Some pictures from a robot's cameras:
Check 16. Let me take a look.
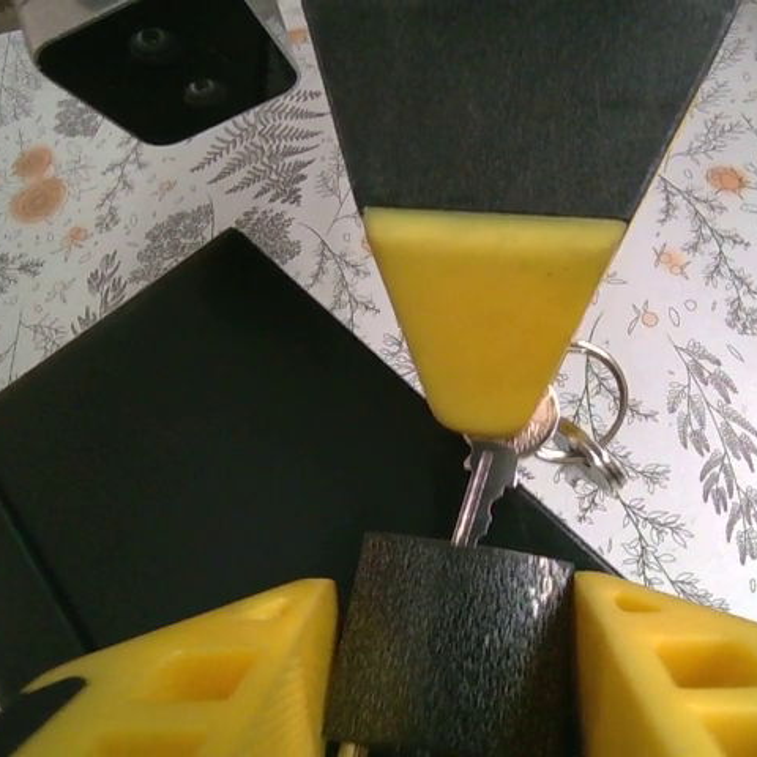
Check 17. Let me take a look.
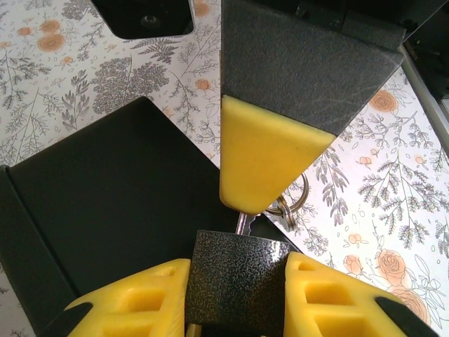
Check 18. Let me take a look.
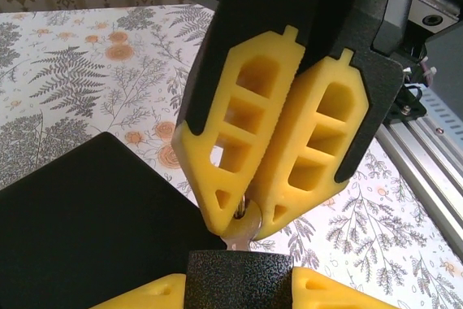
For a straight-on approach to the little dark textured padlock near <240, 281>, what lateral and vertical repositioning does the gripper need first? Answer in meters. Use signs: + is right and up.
0.001, 0.007
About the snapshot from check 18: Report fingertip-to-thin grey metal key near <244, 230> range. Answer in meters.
0.018
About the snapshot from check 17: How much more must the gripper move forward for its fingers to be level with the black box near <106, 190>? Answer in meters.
0.034
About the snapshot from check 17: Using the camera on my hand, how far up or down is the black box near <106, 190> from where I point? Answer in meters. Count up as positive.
0.011
